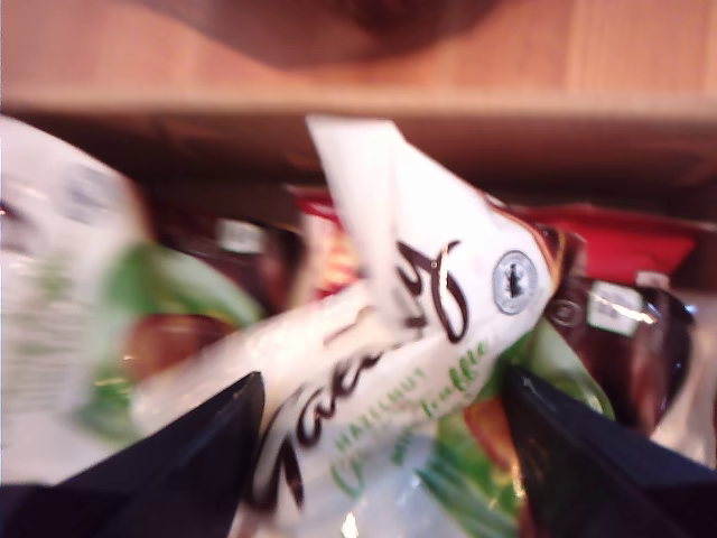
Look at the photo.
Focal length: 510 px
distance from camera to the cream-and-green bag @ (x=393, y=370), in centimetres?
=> 11.2 cm
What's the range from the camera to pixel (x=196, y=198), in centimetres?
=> 20.4 cm
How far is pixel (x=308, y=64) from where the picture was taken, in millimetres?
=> 208 mm
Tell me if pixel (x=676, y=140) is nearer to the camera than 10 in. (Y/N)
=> Y
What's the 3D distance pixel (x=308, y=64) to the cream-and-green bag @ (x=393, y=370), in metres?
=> 0.147 m
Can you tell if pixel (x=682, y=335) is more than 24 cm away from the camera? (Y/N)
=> N
